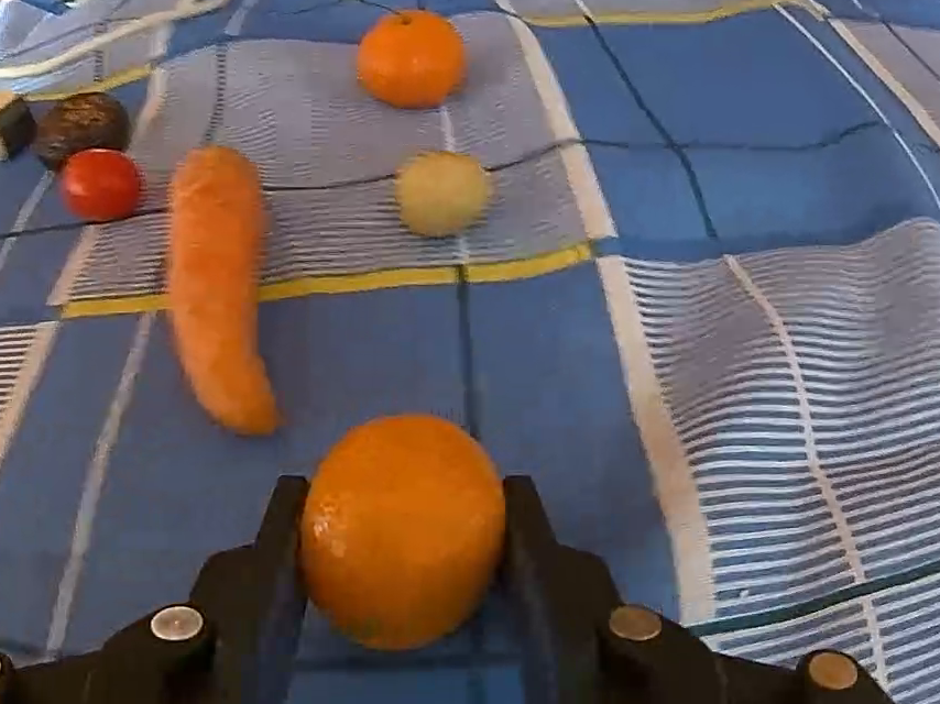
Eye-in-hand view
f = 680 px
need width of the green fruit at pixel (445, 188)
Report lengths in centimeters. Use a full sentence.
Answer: Width-wise, the green fruit at pixel (445, 188) comes in at 2.8 centimeters.
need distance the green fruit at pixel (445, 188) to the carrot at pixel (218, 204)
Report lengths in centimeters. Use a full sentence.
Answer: Measured point to point, the green fruit at pixel (445, 188) and the carrot at pixel (218, 204) are 6.5 centimeters apart.
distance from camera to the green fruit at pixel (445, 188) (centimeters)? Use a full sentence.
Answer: The green fruit at pixel (445, 188) lies at roughly 18.9 centimeters from the camera.
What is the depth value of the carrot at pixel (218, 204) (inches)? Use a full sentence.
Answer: The carrot at pixel (218, 204) has a depth from the camera of 7.4 inches.
